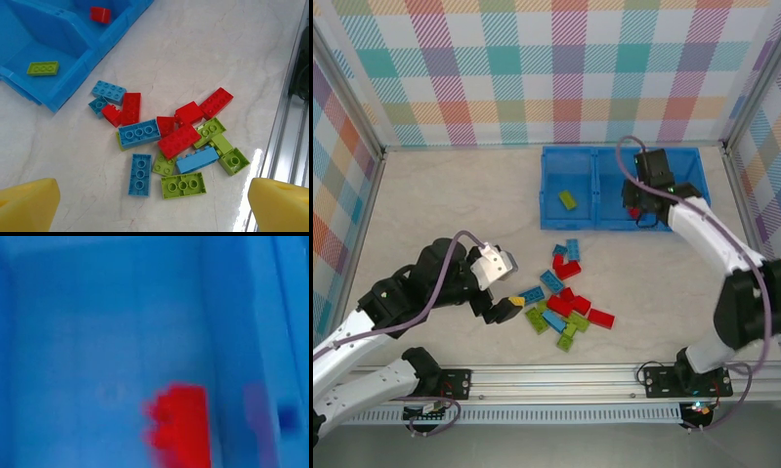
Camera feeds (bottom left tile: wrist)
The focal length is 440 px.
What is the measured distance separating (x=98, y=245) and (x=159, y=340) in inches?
3.19

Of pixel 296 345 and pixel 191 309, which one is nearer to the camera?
pixel 296 345

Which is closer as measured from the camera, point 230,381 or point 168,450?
point 230,381

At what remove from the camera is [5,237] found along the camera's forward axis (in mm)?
290

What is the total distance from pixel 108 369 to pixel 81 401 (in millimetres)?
26

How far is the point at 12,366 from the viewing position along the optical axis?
0.917 ft

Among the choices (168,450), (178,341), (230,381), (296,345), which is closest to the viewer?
(296,345)

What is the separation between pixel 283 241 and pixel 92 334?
142mm

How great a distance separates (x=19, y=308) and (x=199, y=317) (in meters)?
0.118

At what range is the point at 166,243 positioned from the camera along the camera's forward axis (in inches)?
12.22

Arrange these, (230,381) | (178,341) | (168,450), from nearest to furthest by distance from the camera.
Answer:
(230,381), (168,450), (178,341)

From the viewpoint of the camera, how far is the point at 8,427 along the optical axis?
256 millimetres

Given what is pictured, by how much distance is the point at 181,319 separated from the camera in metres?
0.291

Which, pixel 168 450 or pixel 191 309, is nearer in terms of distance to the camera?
pixel 168 450

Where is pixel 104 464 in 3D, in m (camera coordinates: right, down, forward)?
(-0.030, 0.067, 0.258)

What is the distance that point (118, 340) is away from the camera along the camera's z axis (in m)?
0.287

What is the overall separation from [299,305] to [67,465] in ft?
0.521

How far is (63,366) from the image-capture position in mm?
281

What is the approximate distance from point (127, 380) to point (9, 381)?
0.242 ft

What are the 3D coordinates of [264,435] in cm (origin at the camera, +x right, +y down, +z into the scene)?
(4.0, 3.1, 16.8)

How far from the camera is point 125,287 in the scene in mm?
301

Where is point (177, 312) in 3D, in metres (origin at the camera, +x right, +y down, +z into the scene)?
(0.014, -0.024, 0.293)

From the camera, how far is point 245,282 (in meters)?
0.190
